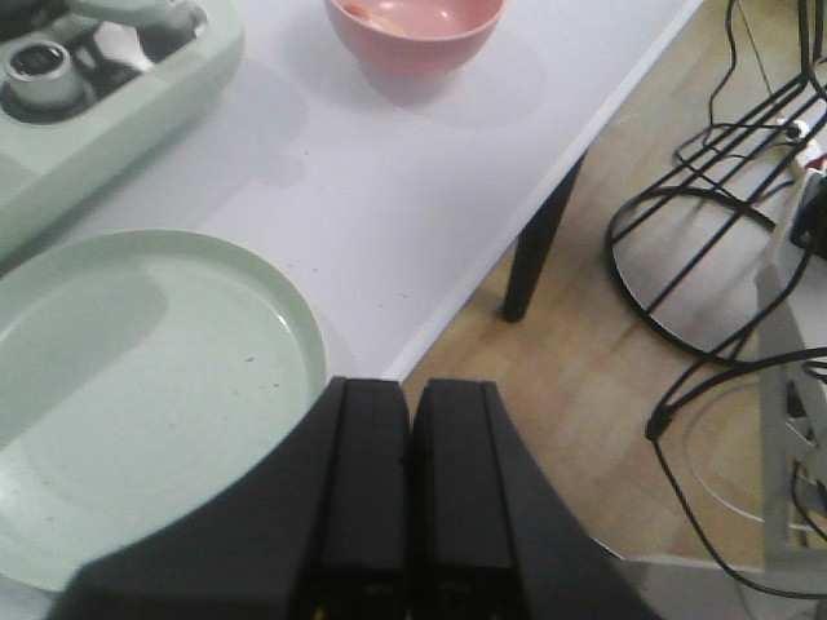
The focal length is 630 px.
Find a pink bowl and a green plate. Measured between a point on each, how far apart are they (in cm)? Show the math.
Pink bowl: at (408, 54), depth ≈ 43.3 cm
Green plate: at (162, 354), depth ≈ 33.3 cm
Difference across the image ≈ 23.1 cm
Depth difference = 43.3 - 33.3 = 10.0 cm
Total distance = sqrt(difference across the image^2 + depth difference^2) = sqrt(23.1^2 + 10.0^2) = 25.2 cm
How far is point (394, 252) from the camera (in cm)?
39.4
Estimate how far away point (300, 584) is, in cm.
6.6
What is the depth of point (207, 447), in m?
0.309
